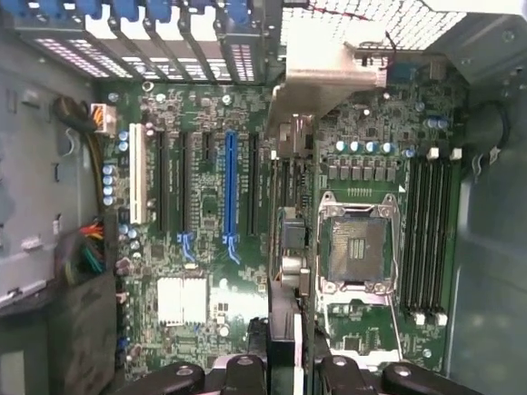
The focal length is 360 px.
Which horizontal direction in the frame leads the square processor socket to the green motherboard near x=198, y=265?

left

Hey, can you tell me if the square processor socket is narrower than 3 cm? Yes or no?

No.

